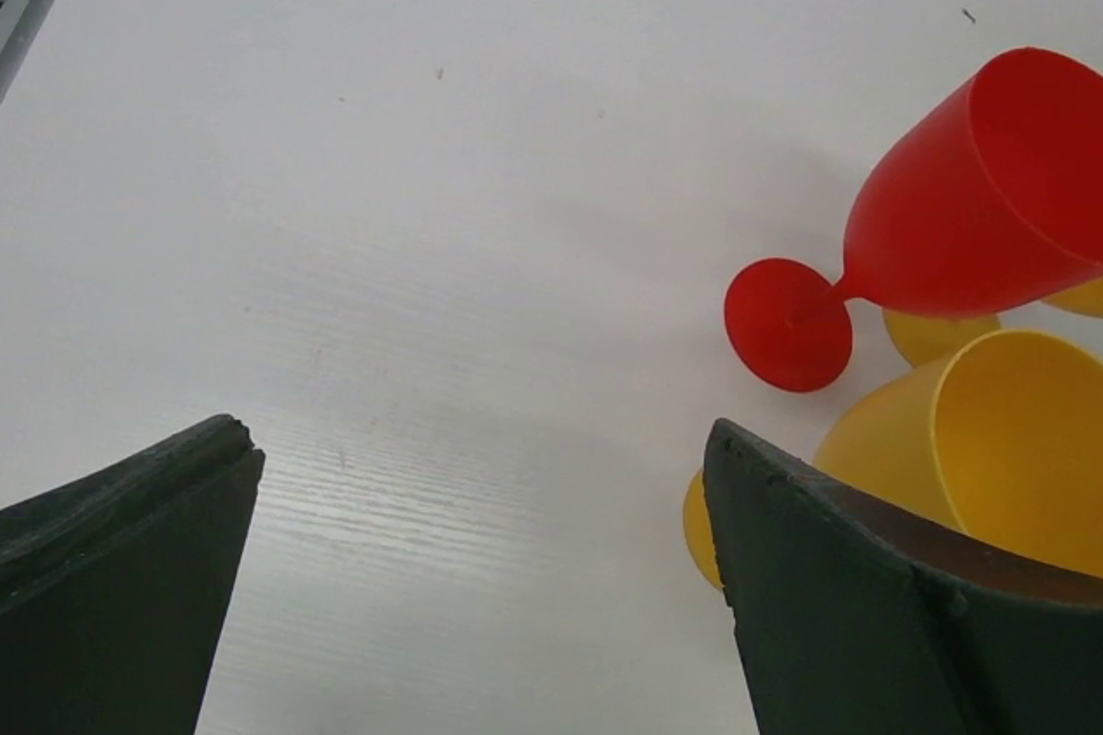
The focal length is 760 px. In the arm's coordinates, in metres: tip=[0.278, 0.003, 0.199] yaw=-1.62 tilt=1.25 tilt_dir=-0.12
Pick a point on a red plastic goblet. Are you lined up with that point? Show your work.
Red plastic goblet: at (1062, 183)
Going straight down, the gripper lands at: (404, 532)
Offset right in the image ≈ 0.231 m
Offset up in the image ≈ 0.119 m
Image right, in the arm's axes = (cos(yaw), sin(yaw)) = (cos(-1.62), sin(-1.62)) = (-0.049, -0.999)
Image up, in the arm's axes = (-sin(yaw), cos(yaw)) = (0.999, -0.049)
Move = offset right × image right + offset up × image up = 0.231 × (-0.049, -0.999) + 0.119 × (0.999, -0.049) = (0.108, -0.237) m
Target = tip + move = (0.278, 0.003) + (0.108, -0.237) = (0.386, -0.234) m
Length of the move = √(0.108² + (-0.237)²) = 0.260 m
Lined up (within 0.02 m)? 0.260 ≥ 0.02, so no
